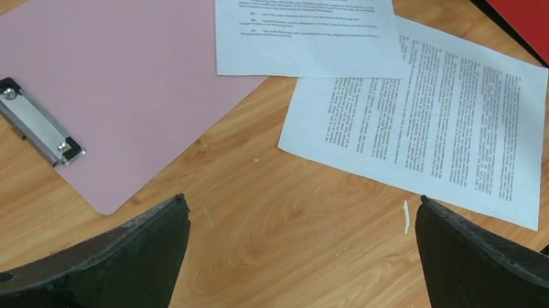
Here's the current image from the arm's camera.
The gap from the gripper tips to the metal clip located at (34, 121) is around 13 inches.
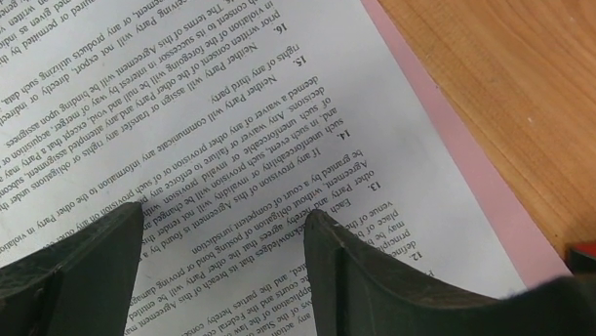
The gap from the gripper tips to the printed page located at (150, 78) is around 2 inches.
